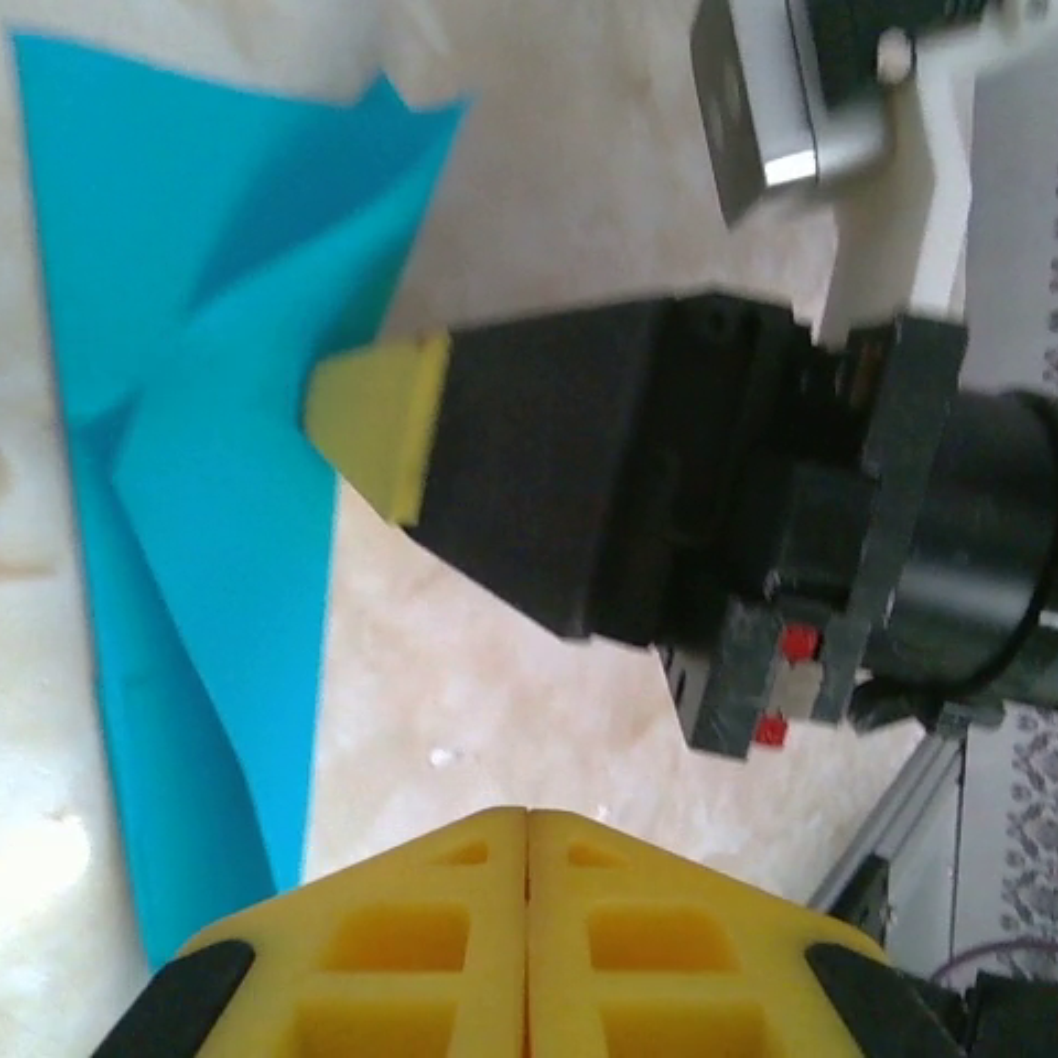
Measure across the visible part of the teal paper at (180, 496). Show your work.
True size ≈ 13.9 cm
Edge pixels: (130, 876), (235, 92)
Apparent size = √((235 − 130)² + (876 − 92)²) = 791 px
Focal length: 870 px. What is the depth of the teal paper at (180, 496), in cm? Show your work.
Distance from the camera = focal length × true size / apparent size = 870 × 13.9 / 791 = 15.3 cm
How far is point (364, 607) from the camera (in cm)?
18.8
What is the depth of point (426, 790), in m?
0.209
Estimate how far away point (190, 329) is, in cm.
14.9
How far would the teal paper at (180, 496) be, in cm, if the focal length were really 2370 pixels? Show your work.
Distance from the camera = focal length × true size / apparent size = 2370 × 13.9 / 791 = 41.6 cm
